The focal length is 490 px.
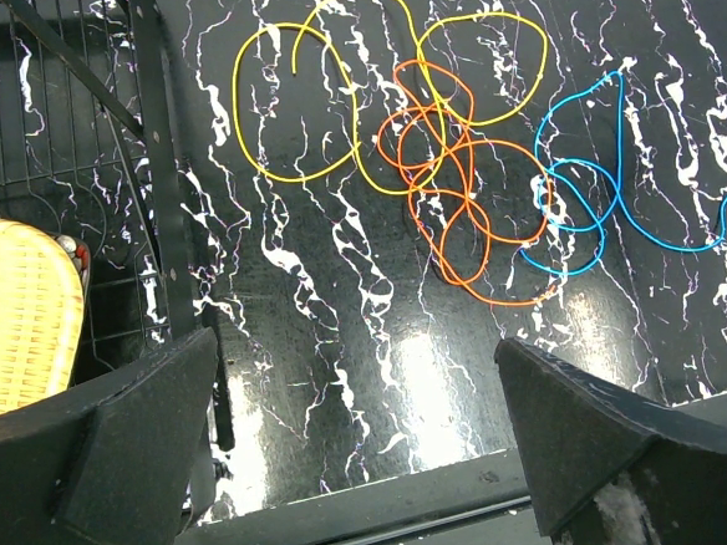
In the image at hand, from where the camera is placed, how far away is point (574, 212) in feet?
1.289

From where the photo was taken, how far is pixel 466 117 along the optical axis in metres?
0.402

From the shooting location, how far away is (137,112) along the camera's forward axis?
15.01 inches

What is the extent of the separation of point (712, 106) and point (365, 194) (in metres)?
0.317

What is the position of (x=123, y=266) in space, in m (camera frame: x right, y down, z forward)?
(-0.178, -0.004, 0.359)

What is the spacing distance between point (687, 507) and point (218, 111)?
0.394 meters

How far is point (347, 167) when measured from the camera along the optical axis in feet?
1.269

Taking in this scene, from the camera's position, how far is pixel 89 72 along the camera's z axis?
0.251m

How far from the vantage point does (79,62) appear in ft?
0.794

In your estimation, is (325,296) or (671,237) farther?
(671,237)

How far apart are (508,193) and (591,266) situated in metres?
0.089

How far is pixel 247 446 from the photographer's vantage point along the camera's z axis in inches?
13.50

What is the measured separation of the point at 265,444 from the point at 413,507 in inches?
4.62

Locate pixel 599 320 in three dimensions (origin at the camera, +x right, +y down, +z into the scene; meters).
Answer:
(0.186, 0.038, 0.378)

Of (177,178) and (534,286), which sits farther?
(534,286)

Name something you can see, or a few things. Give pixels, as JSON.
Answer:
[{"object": "blue cable", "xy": [575, 96]}, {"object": "yellow cable", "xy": [237, 112]}, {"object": "orange cable", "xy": [463, 284]}]

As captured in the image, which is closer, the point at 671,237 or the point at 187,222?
the point at 187,222

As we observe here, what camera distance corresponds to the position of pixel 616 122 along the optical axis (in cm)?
41.1
